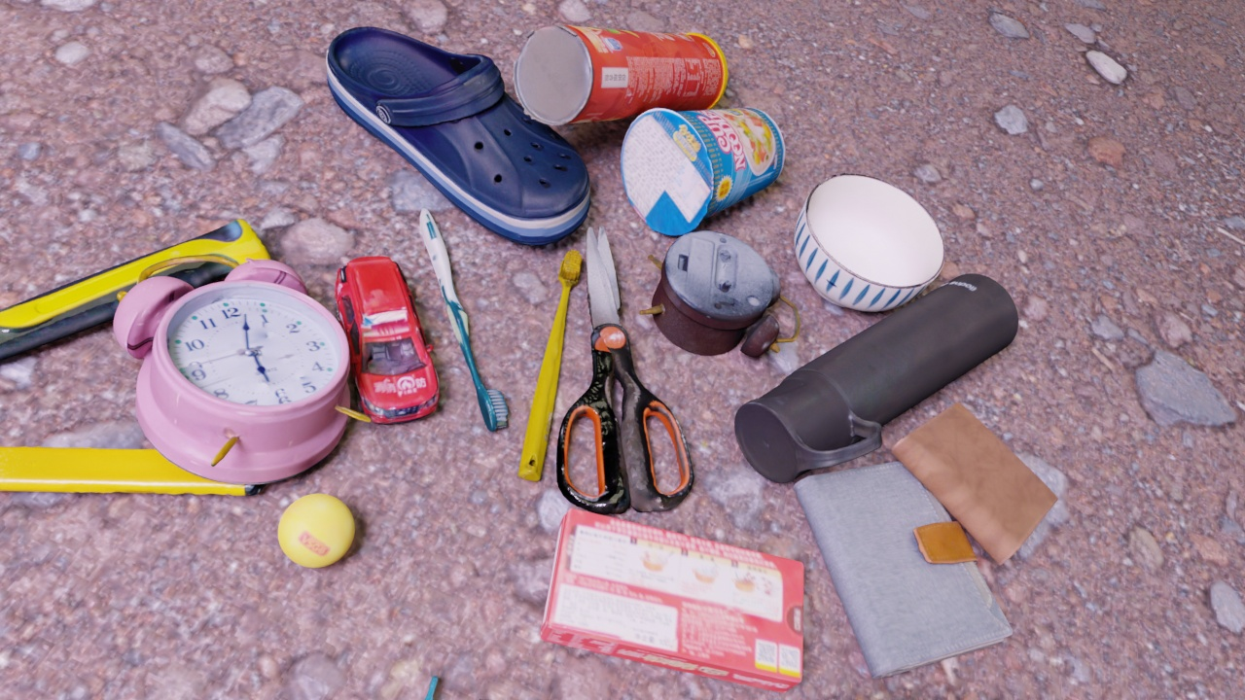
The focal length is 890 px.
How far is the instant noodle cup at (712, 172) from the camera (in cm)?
71.9
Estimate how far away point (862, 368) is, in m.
0.603
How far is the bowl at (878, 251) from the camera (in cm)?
71.1
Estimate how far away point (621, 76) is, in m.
0.671
